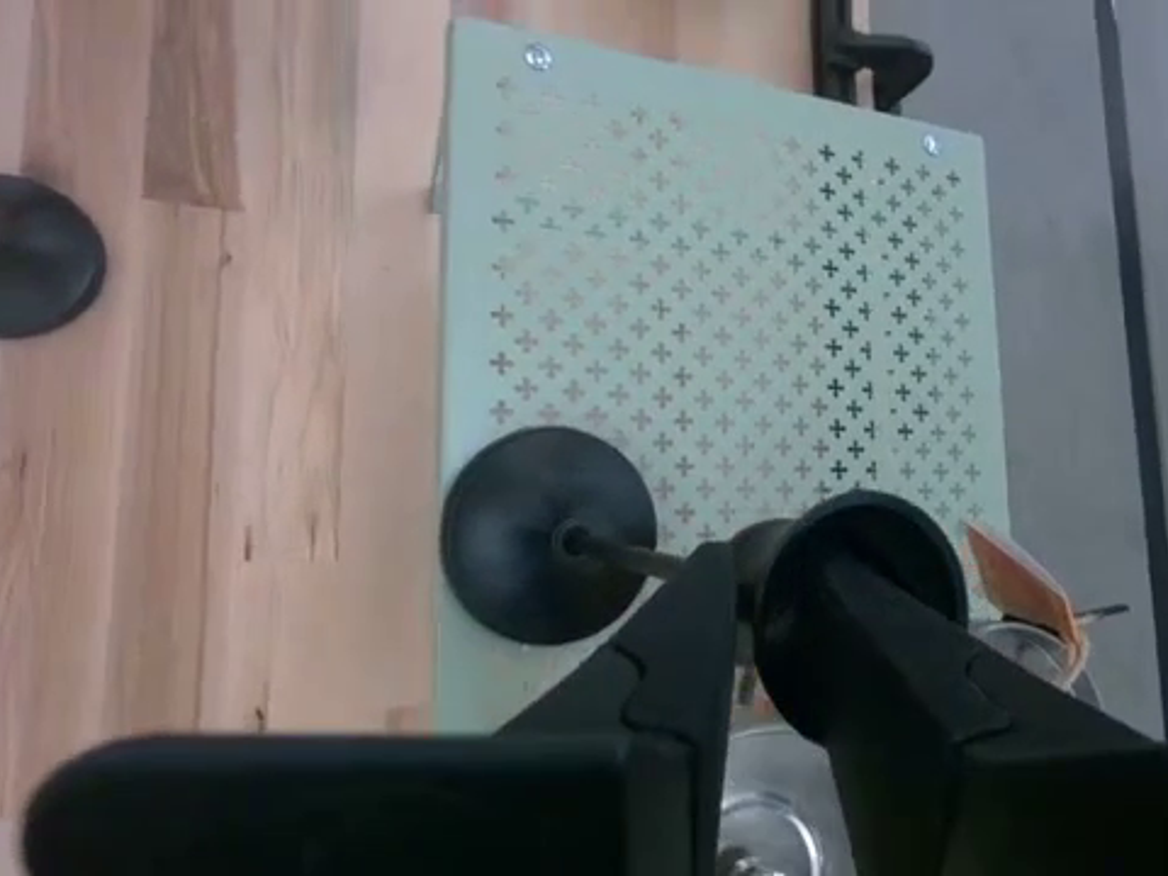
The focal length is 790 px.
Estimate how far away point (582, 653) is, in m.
0.255
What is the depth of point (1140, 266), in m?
1.843
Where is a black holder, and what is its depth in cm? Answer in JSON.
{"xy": [10, 251], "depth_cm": 31.5}
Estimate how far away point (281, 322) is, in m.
0.365
